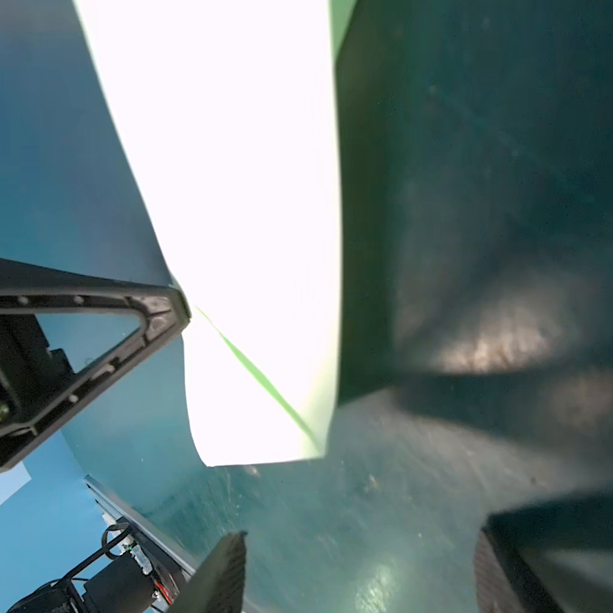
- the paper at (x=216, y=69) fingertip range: 105 millimetres.
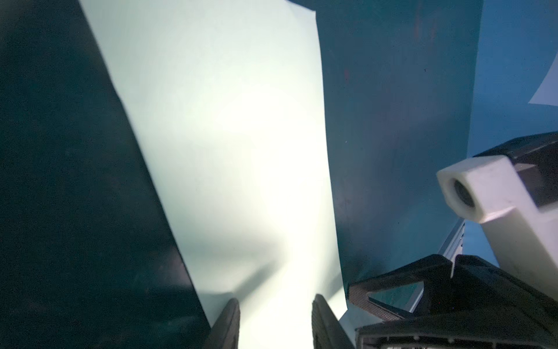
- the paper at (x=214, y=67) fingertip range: 99 millimetres.
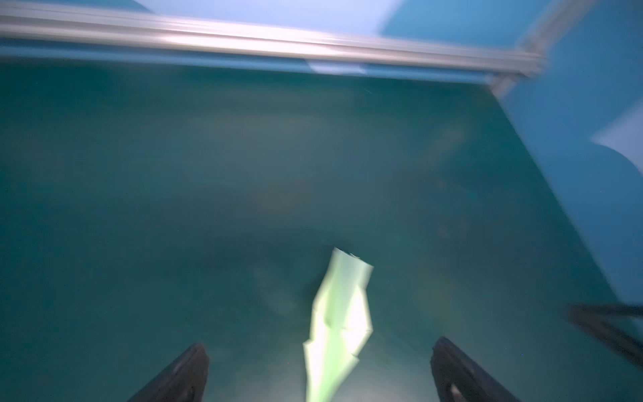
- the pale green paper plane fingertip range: 245 millimetres.
